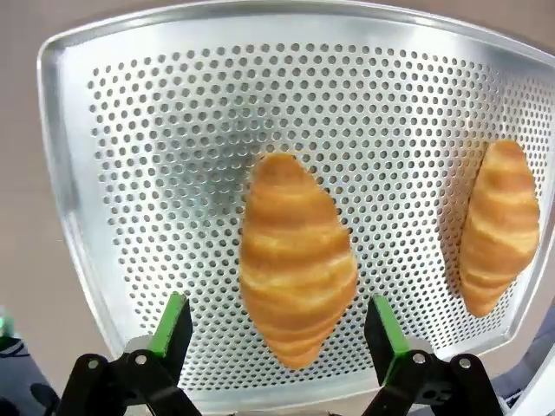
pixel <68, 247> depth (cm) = 18.0
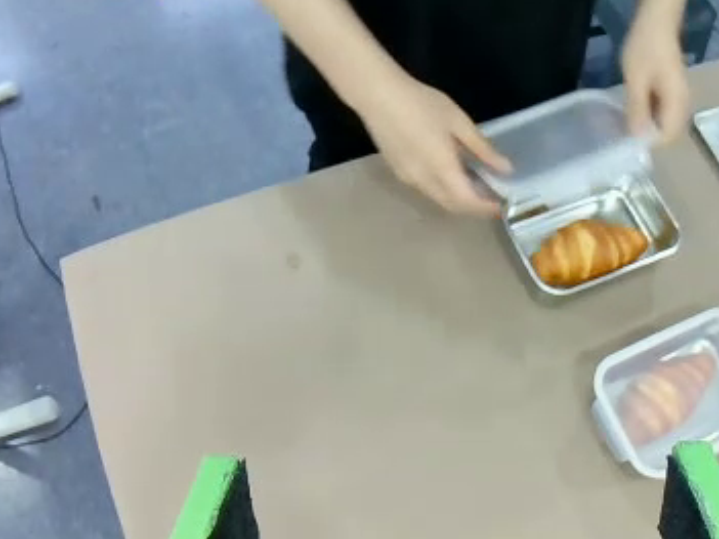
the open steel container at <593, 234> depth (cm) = 76.8
